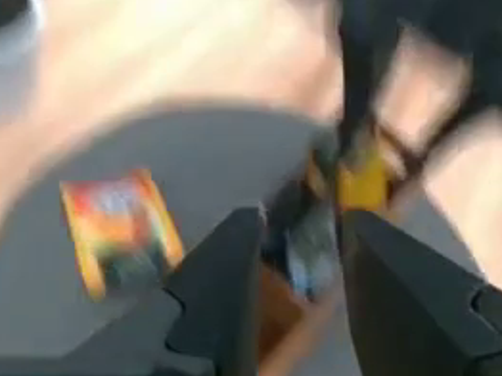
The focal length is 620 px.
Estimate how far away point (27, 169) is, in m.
0.433
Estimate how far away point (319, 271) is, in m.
0.407
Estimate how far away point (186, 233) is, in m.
0.437
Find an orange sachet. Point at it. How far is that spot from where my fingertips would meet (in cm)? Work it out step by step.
Where the fingertips would meet: pixel (305, 241), depth ≈ 11.0 cm
Orange sachet: pixel (121, 229), depth ≈ 41.5 cm
Ahead = object depth - fingertip depth = 41.5 - 11.0 = 30.5 cm
Right of the fingertips ≈ -9.5 cm
Down from the fingertips ≈ 4.6 cm
Distance = sqrt(ahead^2 + right^2 + down^2) = sqrt(30.5^2 + (-9.5)^2 + 4.6^2) = 32.3 cm
